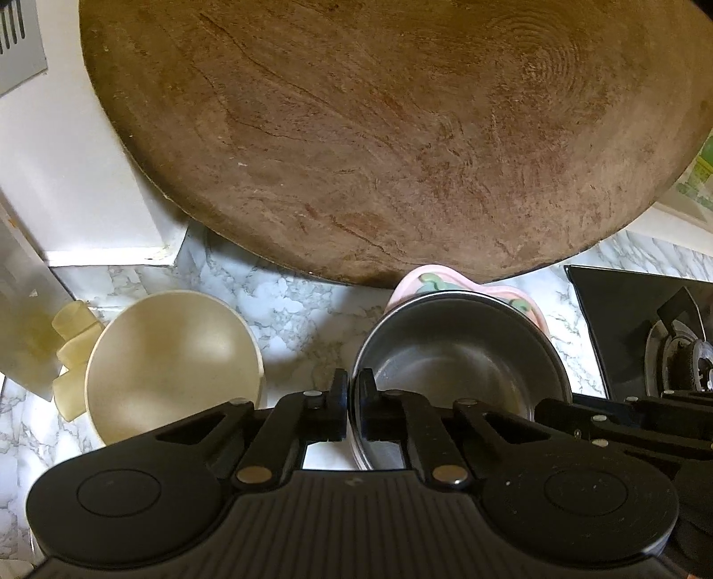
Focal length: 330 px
What is the depth value of the steel bowl at (459, 365), in mm? Digits only.
=> 193
Report the depth value at the cream bowl at (170, 356). Measure in mm. Digits only.
=> 194
What's the as-the-crow-flies distance from the cream bowl at (170, 356) to the big round wooden chopping board at (379, 133), in mm? Digits only.
=> 183
How far apart are pixel (494, 182) and the steel bowl at (459, 365) in real space, point to point, in mm? Digits only.
=> 111
